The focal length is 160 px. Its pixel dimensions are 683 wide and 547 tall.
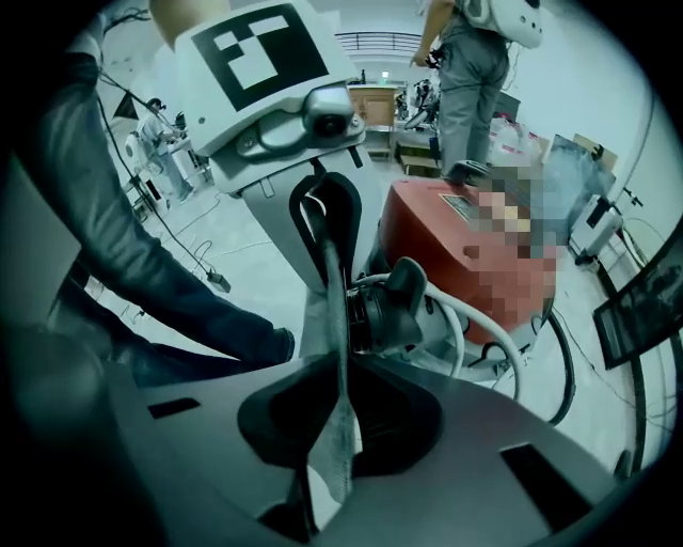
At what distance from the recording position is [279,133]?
73mm

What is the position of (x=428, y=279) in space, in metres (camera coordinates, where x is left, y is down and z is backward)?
(-0.069, 0.003, -0.124)

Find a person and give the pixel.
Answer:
(470,75)

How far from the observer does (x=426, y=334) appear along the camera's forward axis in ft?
0.396

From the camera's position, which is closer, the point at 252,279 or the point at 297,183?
the point at 297,183

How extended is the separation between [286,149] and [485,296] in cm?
17.2

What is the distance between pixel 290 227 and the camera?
0.107 meters

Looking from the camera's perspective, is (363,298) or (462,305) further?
(363,298)

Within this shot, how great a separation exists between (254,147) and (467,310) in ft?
0.555

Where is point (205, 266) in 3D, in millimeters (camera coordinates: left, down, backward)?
(819, -55, -769)

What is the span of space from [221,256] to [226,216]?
498 millimetres

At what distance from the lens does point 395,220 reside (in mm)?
152

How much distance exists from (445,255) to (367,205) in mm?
68

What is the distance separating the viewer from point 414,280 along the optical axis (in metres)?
0.099

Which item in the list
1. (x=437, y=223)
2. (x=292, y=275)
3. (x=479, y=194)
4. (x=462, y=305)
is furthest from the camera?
(x=292, y=275)

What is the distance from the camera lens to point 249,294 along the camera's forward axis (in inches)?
25.29

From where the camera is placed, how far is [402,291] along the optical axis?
0.120m

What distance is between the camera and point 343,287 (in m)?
0.130
